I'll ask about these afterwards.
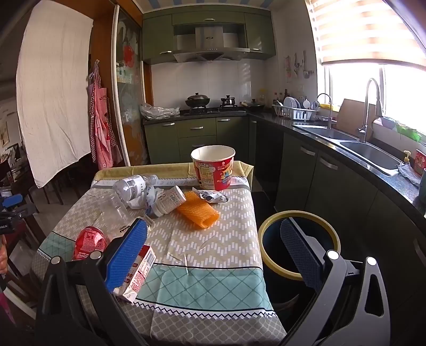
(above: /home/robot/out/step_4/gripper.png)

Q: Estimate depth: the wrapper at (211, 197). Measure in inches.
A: From the viewpoint of this photo, the wrapper at (211, 197) is 15.3 inches away.
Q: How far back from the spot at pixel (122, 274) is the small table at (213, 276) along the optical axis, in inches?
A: The small table at (213, 276) sits deeper in the scene than the spot at pixel (122, 274), by 7.1 inches.
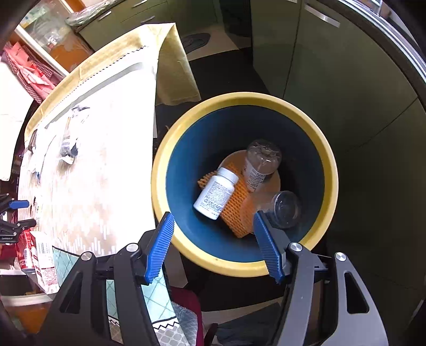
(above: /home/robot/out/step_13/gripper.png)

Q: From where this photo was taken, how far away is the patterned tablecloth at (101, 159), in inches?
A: The depth of the patterned tablecloth at (101, 159) is 6.6 inches.
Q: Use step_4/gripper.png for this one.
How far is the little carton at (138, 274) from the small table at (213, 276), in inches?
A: In the real scene, the little carton at (138, 274) and the small table at (213, 276) are separated by 5.1 inches, point to point.
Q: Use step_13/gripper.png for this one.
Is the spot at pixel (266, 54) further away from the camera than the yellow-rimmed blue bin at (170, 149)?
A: yes
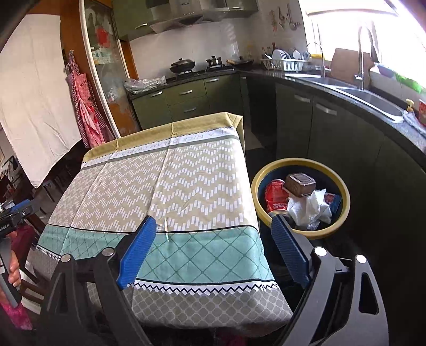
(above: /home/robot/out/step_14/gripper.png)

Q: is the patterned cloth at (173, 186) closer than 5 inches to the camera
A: no
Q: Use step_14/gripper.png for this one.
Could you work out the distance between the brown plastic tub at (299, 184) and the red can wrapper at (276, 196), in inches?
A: distance from the brown plastic tub at (299, 184) to the red can wrapper at (276, 196) is roughly 2.4 inches
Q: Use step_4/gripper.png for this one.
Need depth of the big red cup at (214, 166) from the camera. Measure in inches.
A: The distance from the camera to the big red cup at (214, 166) is 17.4 inches.
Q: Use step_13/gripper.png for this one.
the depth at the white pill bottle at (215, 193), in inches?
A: In camera coordinates, the white pill bottle at (215, 193) has a depth of 10.3 inches.
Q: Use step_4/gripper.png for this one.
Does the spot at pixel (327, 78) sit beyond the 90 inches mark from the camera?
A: no
